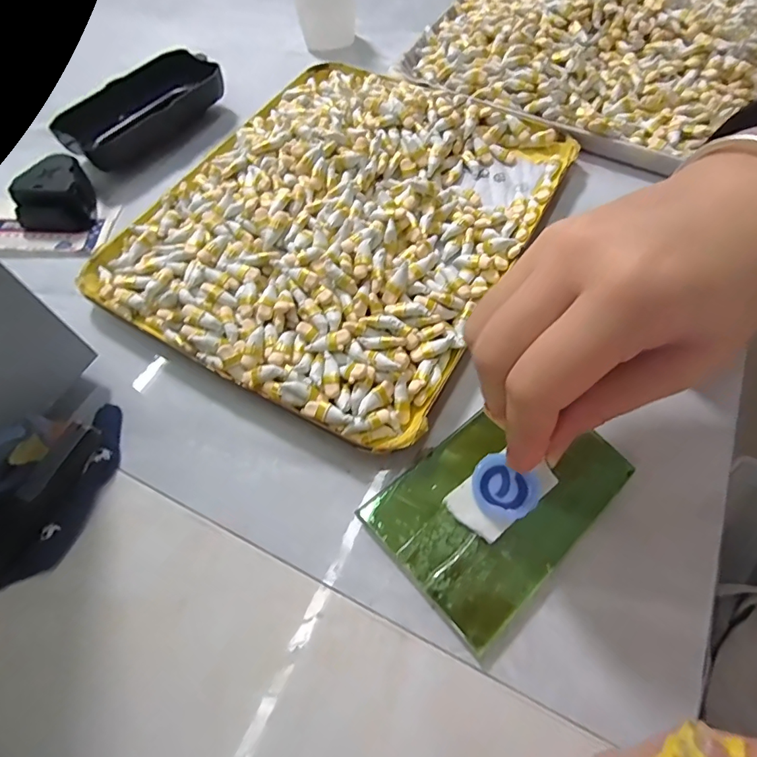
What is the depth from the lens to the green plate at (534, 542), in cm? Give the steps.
Edge pixels: (418, 589), (595, 433)
Actual size across the line of sight ≈ 9.9 cm
Size in pixels = √((595 - 418)² + (589 - 433)²) = 236 px
Focal length ≈ 450 px
Distance = focal length × actual size / size in pixels = 450 × 9.9 / 236 = 18.9 cm
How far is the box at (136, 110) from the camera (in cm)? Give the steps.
Edge pixels: (73, 152), (216, 62)
Actual size across the line of sight ≈ 11.5 cm
Size in pixels = √((216 - 73)² + (152 - 62)²) = 169 px
Distance = focal length × actual size / size in pixels = 450 × 11.5 / 169 = 30.6 cm
